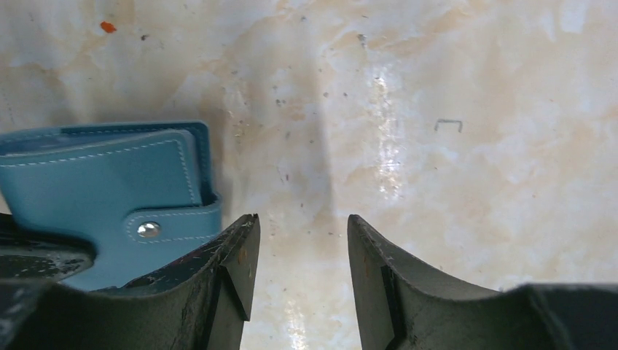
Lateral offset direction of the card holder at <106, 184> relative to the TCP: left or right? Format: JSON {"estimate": "left"}
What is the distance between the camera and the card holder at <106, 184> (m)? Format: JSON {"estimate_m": 0.132}
